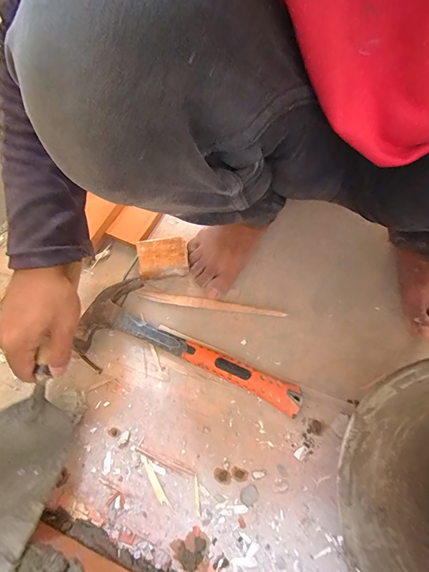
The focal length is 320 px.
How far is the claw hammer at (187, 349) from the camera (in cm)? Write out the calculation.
Opposite edges: (78, 328), (300, 389)
Actual span parallel to the image plane ~ 31.2 cm
Span in pixels = sqrt((300 - 78)**2 + (389 - 328)**2) = 230 px
Distance from the camera = focal length * actual span / span in pixels = 320 * 31.2 / 230 = 43.4 cm
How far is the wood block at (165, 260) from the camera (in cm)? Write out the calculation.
Opposite edges: (138, 258), (188, 258)
Actual span parallel to the image plane ~ 7.7 cm
Span in pixels = 188 - 138 = 50 px
Distance from the camera = focal length * actual span / span in pixels = 320 * 7.7 / 50 = 49.3 cm
